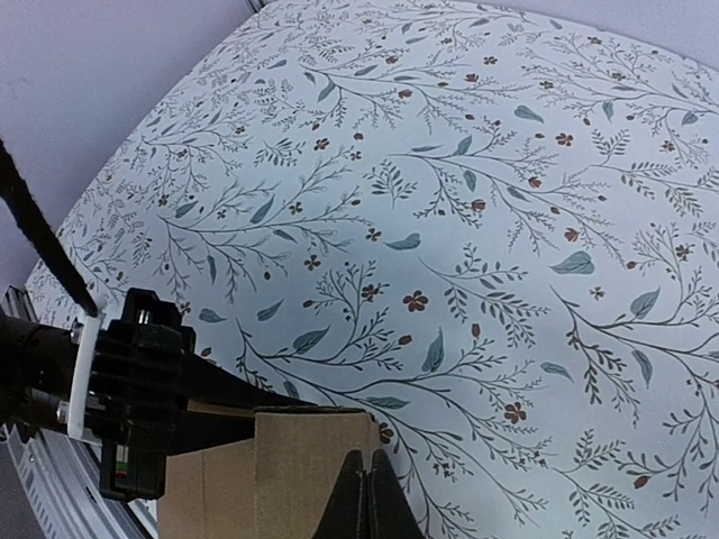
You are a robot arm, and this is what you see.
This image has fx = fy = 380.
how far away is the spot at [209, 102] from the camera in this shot 49.1 cm.
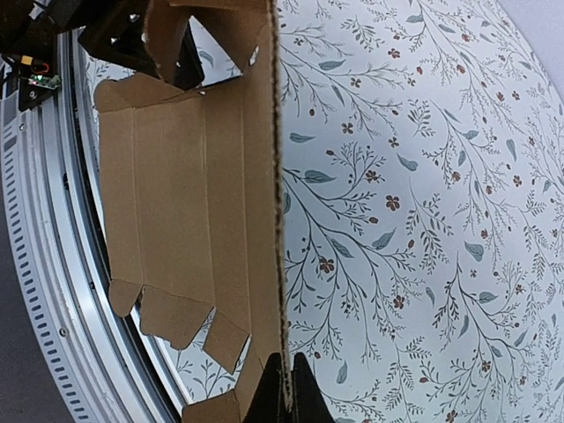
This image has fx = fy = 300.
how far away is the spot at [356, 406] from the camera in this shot 26.8 cm.
